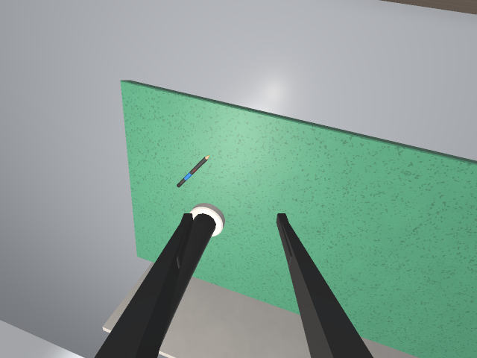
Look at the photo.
Q1. Lateral shift needed to align the end effector with the pencil? (Unit: cm) Reply in plain English.
A1. 9.5 cm left, more or less.

Q2. What forward advance puts the fingertips level with the pencil? (Unit: cm) Reply in plain English.
A2. 29.3 cm or so.

